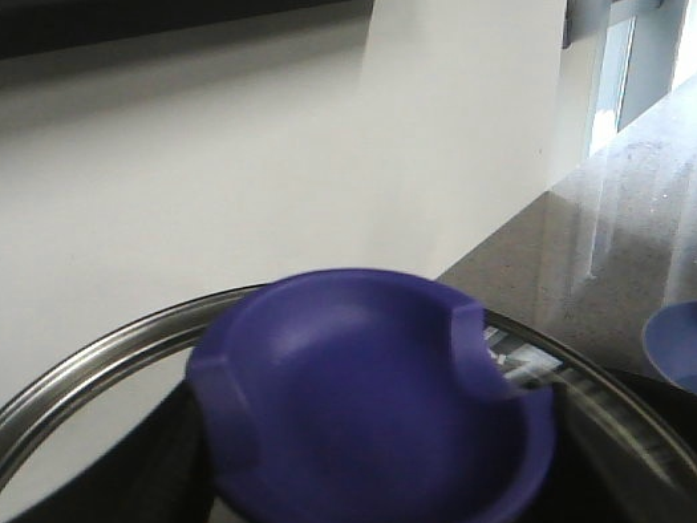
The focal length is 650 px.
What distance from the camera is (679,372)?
50.7 cm

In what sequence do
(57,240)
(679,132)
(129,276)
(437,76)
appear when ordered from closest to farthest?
(57,240) → (129,276) → (437,76) → (679,132)

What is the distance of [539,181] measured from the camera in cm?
82.7

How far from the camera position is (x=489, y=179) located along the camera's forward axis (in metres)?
0.703

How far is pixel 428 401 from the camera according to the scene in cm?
11.3

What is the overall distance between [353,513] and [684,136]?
1.072 metres

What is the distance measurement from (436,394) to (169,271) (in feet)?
0.973

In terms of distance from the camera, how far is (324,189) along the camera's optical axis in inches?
18.88

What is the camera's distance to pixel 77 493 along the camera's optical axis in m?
0.078

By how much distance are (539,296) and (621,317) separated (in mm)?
76

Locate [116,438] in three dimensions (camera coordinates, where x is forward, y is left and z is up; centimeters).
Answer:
(39.3, 13.5, -10.3)

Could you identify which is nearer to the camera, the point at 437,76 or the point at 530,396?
the point at 530,396

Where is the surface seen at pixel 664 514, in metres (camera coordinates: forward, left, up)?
(0.076, -0.037, -0.029)

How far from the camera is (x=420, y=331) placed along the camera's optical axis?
0.123m

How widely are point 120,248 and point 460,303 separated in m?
0.271

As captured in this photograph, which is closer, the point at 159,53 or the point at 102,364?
the point at 102,364

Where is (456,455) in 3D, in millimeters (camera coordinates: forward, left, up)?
(104, -17, -31)

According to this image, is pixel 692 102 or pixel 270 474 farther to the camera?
pixel 692 102

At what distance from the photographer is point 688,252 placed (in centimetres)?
69.5

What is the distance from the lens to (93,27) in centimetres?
25.0

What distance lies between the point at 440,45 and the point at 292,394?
1.605 ft

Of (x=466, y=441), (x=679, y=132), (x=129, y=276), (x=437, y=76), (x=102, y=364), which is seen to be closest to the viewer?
(x=466, y=441)

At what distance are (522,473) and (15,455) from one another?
0.114 meters
